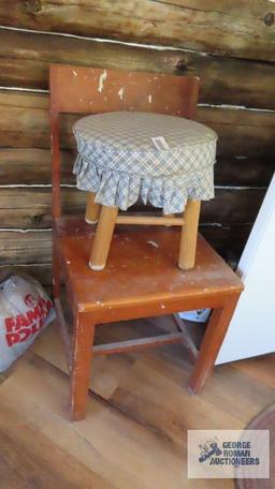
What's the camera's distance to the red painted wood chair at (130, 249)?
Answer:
119.2cm
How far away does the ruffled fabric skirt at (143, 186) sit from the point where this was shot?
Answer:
98.3cm
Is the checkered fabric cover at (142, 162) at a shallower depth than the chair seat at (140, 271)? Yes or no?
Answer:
Yes
